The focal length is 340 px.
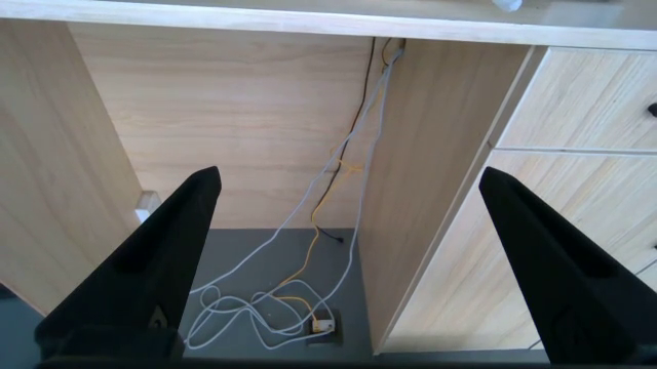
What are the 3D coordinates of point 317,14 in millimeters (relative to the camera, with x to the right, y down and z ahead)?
(-12, -152, 289)

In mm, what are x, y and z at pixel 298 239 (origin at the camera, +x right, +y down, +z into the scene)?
(-122, 163, 1270)

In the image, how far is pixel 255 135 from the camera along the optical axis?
99.2cm

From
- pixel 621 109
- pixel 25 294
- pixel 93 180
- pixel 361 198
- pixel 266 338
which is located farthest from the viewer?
pixel 361 198

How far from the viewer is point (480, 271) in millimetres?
626

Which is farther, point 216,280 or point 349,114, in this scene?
point 216,280

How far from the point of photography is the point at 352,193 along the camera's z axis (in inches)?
46.17

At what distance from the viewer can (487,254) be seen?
0.586 metres

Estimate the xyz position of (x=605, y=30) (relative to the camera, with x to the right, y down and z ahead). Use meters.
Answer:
(0.243, -0.148, 0.310)

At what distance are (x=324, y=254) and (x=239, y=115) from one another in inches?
22.47

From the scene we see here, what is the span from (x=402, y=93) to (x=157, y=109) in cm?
63.9

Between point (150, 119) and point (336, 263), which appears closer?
point (150, 119)

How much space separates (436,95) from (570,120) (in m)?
0.231

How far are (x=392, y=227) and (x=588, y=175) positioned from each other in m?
0.439

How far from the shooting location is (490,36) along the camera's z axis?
12.18 inches

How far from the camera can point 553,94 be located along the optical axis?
0.358 metres

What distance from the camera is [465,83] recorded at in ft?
1.587

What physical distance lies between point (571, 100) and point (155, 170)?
42.10 inches

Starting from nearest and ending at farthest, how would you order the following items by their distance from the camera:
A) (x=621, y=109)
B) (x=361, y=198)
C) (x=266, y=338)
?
(x=621, y=109) < (x=266, y=338) < (x=361, y=198)

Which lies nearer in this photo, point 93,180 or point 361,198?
point 93,180

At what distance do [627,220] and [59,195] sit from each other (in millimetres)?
1065

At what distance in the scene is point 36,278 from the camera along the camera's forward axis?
28.13 inches

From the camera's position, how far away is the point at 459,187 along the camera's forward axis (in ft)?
1.615
